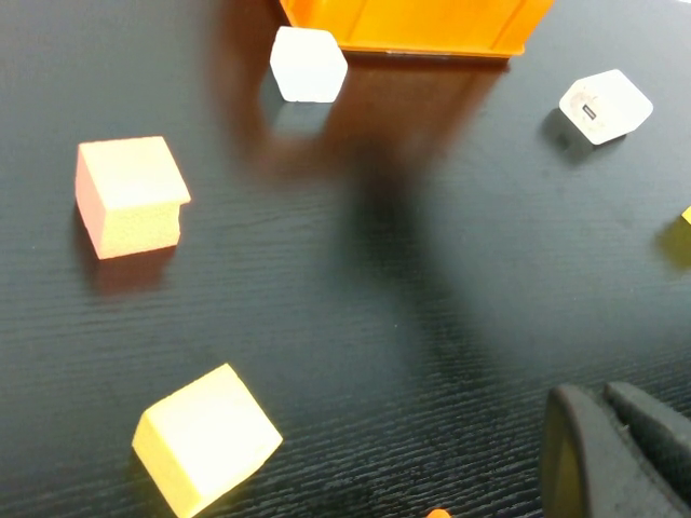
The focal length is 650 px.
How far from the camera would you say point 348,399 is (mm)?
302 mm

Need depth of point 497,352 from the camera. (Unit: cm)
35.2 cm

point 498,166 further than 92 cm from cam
no

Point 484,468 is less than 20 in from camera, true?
yes

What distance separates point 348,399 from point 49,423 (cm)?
12.6 cm

